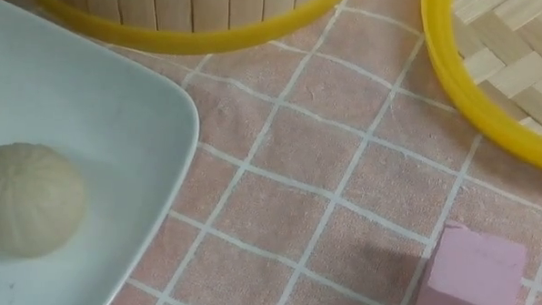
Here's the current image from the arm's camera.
The estimated depth of pixel 517,254 from the camera is 0.340 meters.
The estimated depth of pixel 304,105 from the camera is 0.424 meters.
The estimated depth of pixel 160,297 from the camera is 0.359 meters.
The estimated depth of pixel 277,72 from the camera is 0.435 meters.
The estimated depth of pixel 156,80 from the camera is 0.398 meters.
The estimated depth of pixel 195,219 from the camera is 0.383 meters.
The distance separating pixel 156,80 and pixel 277,72 is roughly 0.069 meters.
